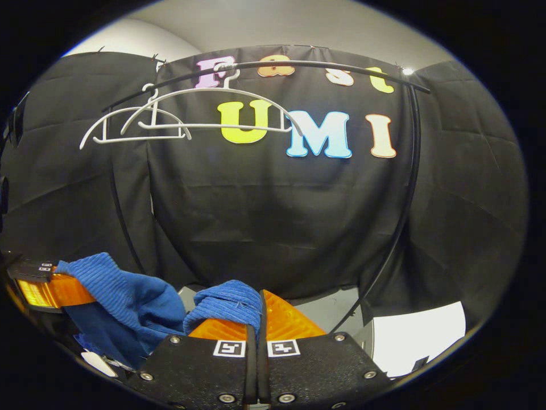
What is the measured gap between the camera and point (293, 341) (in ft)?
0.211

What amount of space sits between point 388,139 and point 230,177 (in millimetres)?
980

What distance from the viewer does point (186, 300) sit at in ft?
3.613

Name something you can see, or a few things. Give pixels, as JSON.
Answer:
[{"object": "white sheet", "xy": [414, 336]}, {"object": "blue garment", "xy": [130, 293]}, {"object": "black rail", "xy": [289, 63]}]

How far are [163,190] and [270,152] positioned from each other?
29.46 inches

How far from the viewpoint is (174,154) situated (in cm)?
99.2

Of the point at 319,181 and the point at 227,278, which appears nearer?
the point at 319,181

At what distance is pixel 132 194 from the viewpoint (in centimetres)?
97.9

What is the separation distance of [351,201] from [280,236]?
0.478 meters

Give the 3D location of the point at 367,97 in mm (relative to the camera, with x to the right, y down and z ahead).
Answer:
(599, -742, 818)

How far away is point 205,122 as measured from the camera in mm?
951

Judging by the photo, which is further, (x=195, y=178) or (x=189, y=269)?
(x=189, y=269)

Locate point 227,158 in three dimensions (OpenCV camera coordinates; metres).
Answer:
(-0.252, -0.300, 0.981)

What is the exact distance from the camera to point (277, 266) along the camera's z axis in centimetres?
110.2

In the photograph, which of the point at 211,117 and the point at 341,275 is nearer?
the point at 211,117

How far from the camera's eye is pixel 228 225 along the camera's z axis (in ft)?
3.484

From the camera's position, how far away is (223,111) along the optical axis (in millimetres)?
924

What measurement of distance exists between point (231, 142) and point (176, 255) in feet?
3.324
